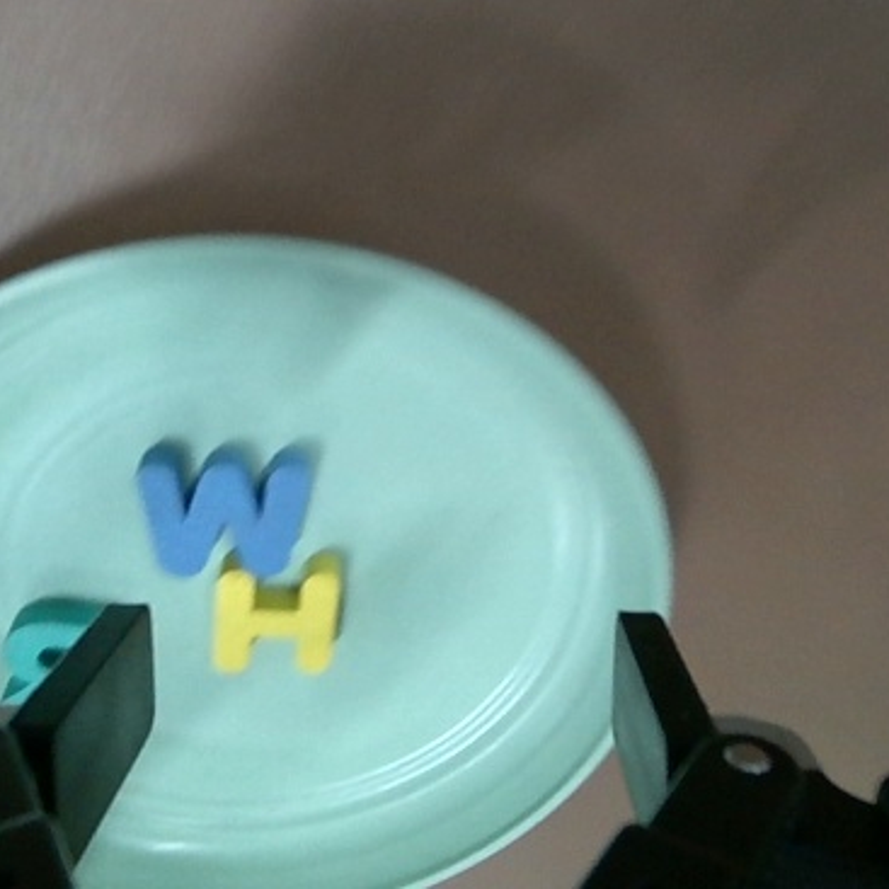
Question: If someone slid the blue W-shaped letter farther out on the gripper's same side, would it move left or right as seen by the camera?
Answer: left

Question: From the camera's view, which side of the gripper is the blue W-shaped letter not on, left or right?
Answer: right

